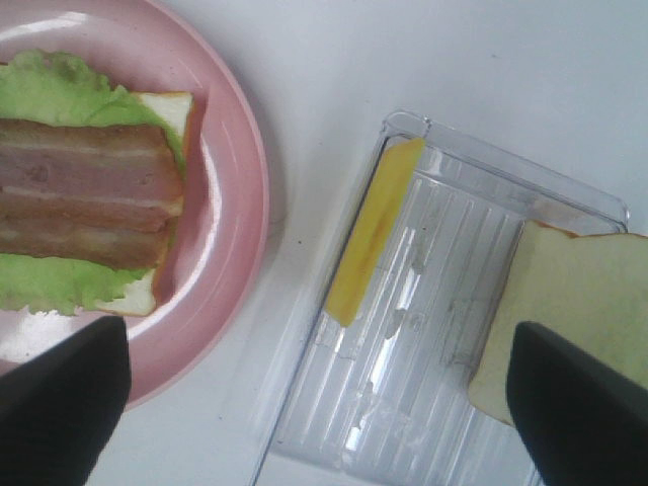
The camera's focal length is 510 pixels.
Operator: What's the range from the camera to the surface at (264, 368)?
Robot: 27.8 centimetres.
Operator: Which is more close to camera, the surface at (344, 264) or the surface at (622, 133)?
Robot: The surface at (344, 264).
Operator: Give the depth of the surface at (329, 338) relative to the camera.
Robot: 28.2 centimetres.
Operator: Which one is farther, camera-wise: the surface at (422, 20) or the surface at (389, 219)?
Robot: The surface at (422, 20).
